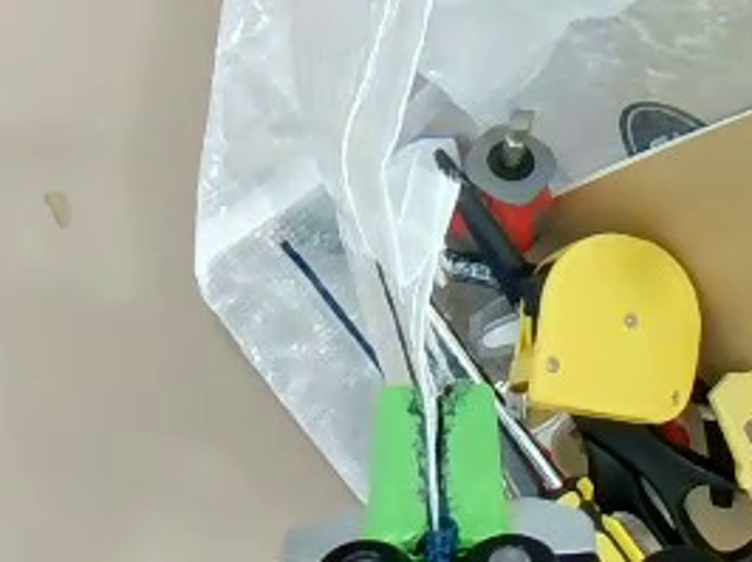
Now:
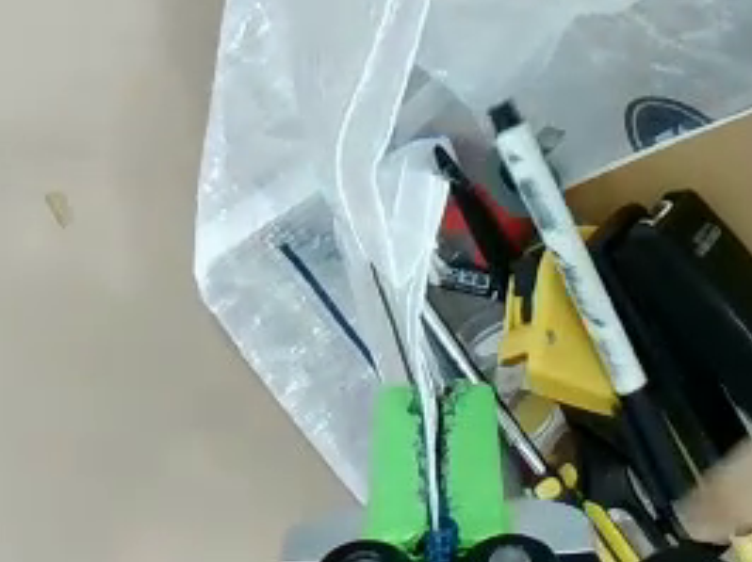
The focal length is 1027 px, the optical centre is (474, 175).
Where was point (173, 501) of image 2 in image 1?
[174, 502]
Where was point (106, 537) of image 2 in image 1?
[106, 539]
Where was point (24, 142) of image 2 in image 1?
[24, 144]
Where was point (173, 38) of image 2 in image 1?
[174, 39]
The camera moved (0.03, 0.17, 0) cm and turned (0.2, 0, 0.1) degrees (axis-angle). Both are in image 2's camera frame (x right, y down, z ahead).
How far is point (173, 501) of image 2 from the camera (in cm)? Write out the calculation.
In image 1: (174, 502)
Lens distortion: too large to triangulate
Estimated depth ~ 35.4 cm
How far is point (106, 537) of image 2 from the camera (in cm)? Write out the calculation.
In image 1: (106, 539)
Lens distortion: too large to triangulate
Estimated depth ~ 34.7 cm
